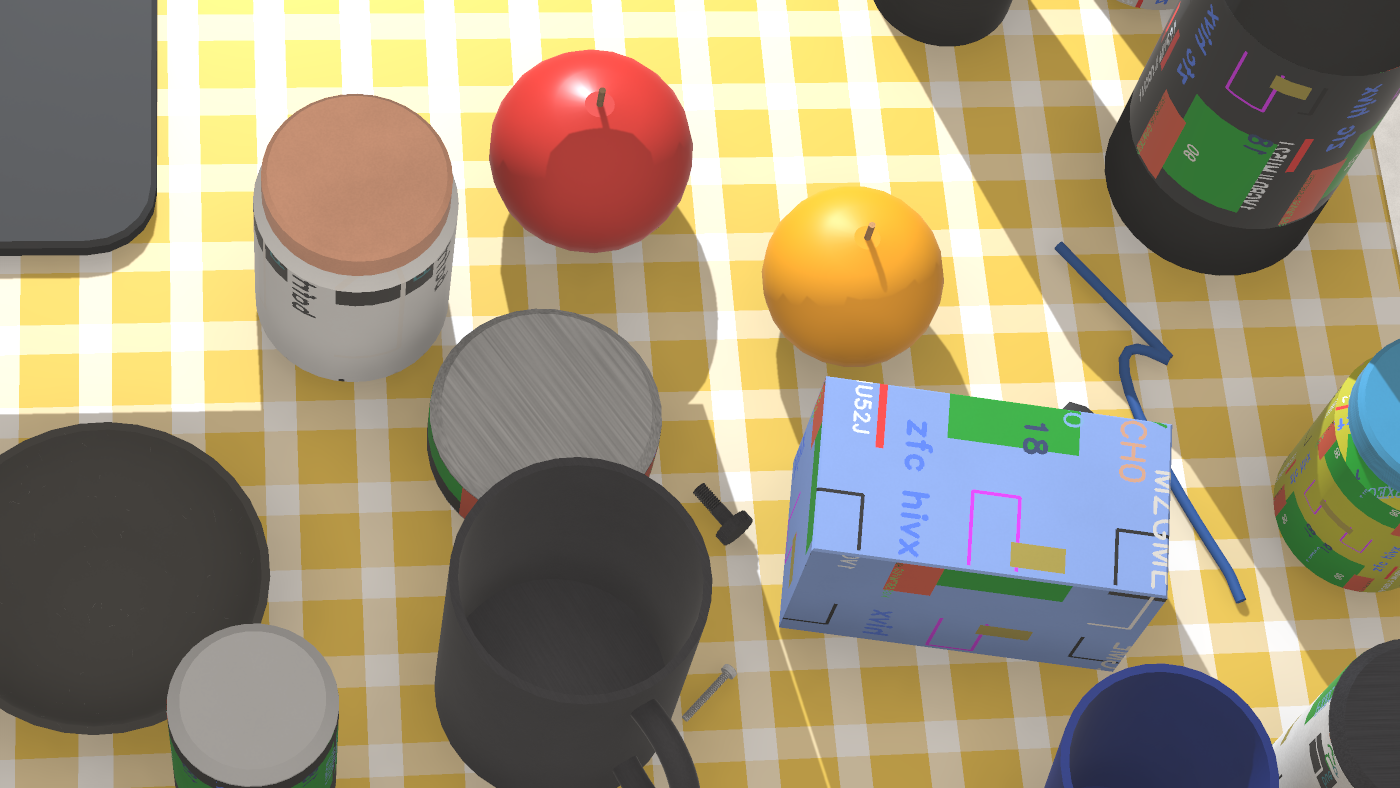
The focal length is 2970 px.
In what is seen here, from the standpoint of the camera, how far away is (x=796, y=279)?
3.602 ft

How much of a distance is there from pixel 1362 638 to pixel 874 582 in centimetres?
20.5

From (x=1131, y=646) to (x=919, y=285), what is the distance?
15.3 cm

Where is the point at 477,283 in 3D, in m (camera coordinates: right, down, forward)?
(-0.085, -0.042, 1.138)

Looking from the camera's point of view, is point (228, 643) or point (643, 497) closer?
point (228, 643)

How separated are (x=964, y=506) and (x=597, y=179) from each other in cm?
18.4

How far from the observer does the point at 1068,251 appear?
117.2cm

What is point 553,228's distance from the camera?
43.63 inches

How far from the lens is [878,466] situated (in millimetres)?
1041

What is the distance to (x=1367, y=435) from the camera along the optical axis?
1047mm

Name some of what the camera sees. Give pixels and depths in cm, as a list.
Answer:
- bolt (723,516): 110.0 cm

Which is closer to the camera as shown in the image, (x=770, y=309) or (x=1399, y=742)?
(x=1399, y=742)

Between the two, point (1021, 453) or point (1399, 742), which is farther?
point (1021, 453)

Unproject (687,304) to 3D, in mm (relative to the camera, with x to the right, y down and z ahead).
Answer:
(-5, -34, 1146)

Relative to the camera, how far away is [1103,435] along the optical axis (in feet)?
3.467

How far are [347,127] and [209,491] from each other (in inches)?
5.56

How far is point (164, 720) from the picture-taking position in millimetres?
1023

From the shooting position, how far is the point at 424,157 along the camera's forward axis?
1044 millimetres
